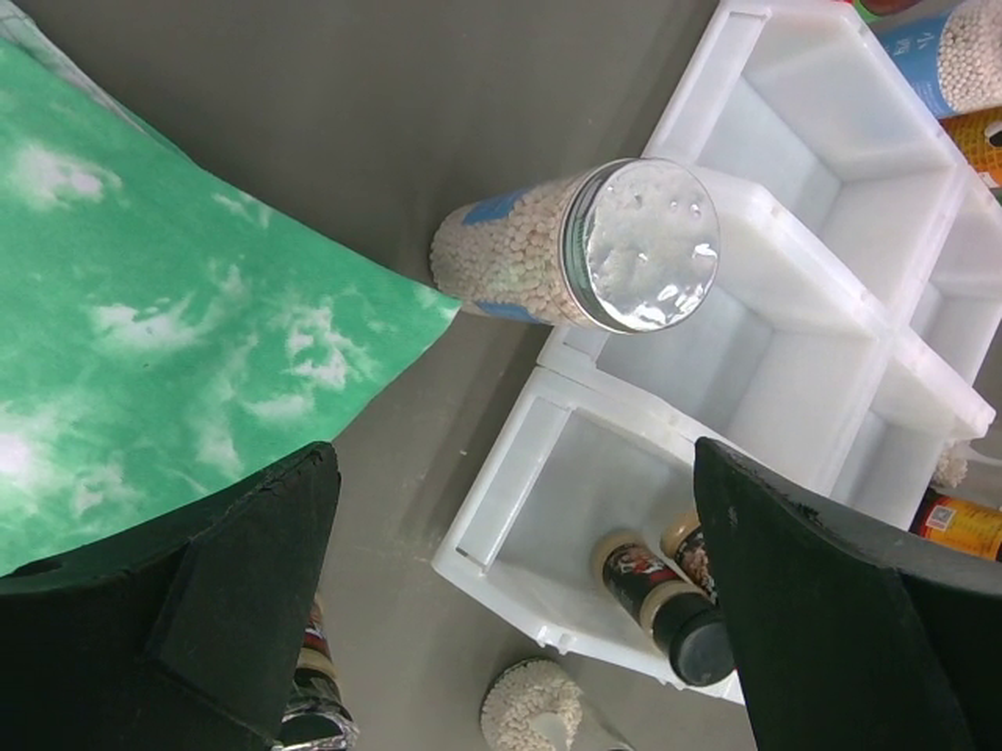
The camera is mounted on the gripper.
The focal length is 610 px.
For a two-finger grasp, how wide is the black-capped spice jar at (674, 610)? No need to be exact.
4 cm
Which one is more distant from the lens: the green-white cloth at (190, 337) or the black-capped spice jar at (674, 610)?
the black-capped spice jar
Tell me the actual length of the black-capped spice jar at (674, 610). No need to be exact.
11 cm
